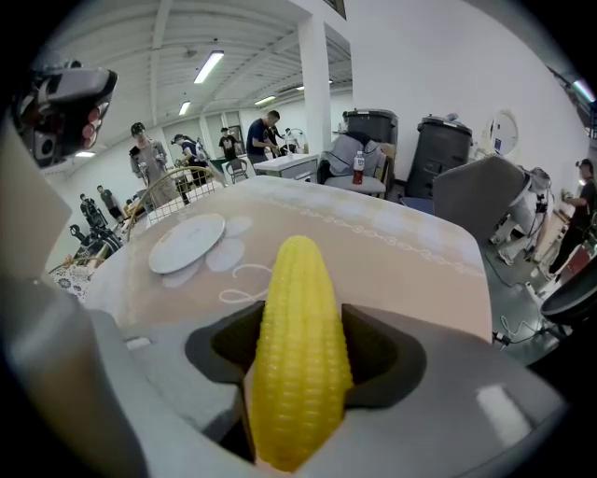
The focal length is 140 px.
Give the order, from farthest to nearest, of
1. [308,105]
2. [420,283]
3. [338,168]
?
[308,105]
[338,168]
[420,283]

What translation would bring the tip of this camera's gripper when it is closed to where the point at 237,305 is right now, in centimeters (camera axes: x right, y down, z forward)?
(-5.8, 1.9, 1.8)

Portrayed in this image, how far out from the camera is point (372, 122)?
1.19m

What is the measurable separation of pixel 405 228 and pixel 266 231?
0.714ft

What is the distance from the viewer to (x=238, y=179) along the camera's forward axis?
3346mm

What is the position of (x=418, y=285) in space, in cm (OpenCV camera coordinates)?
(12.4, 5.5, 12.0)

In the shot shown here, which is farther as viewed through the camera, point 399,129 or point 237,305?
point 399,129

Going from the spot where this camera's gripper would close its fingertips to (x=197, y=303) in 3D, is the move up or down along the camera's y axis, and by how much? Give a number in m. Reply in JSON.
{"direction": "down", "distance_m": 0.023}

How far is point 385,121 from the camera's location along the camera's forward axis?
113.0 centimetres

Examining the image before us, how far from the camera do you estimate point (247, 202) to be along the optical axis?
30.6 cm

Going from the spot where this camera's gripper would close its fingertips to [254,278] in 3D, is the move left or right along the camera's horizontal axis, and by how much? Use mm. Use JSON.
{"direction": "left", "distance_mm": 47}

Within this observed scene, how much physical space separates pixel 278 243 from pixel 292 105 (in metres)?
6.24

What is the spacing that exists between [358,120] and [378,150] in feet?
2.37

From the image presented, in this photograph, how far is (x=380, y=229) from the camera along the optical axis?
0.20 metres

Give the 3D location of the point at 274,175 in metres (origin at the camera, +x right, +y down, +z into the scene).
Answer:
(-0.296, -0.628, 1.420)

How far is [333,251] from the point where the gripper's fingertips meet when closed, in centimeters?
8.5

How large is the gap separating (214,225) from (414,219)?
35.6cm

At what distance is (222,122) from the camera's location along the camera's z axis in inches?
158.13

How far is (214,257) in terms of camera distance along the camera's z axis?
6.95 inches

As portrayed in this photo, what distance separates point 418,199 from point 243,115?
6253 millimetres

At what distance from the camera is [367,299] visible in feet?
0.39

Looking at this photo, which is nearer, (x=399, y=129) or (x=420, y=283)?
(x=420, y=283)

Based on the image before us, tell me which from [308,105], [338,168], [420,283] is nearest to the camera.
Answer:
[420,283]

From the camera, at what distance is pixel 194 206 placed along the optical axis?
1.078ft

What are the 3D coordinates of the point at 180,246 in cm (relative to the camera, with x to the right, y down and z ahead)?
(-20.7, 2.1, 19.4)

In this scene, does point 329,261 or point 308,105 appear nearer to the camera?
point 329,261

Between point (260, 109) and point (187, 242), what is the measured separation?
22.000 feet
